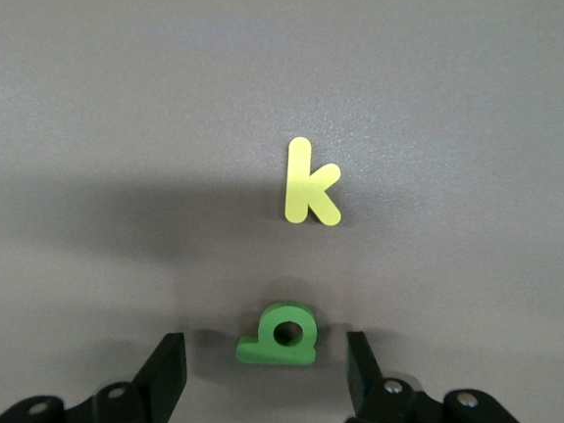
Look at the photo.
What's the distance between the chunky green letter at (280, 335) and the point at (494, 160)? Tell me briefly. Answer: ~11.4cm
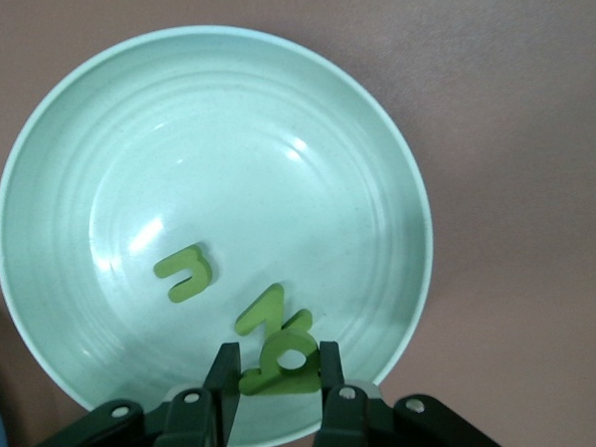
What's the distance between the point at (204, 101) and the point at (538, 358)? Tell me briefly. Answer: ~22.6cm
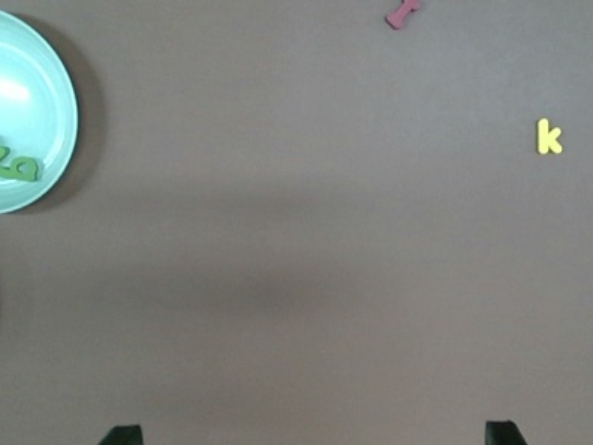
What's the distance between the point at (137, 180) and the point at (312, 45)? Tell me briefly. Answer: ~22.1cm
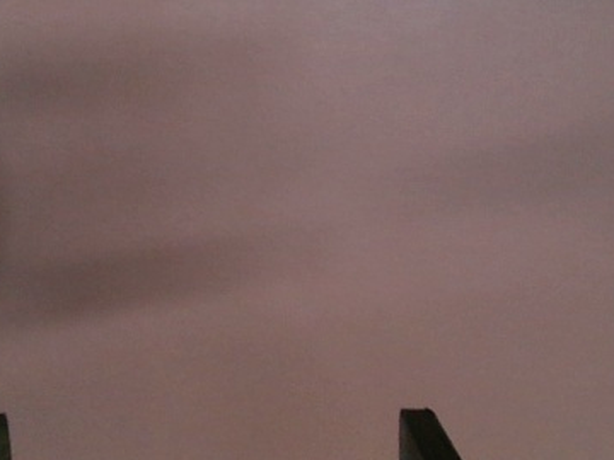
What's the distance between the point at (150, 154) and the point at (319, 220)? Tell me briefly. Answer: ~9.1cm
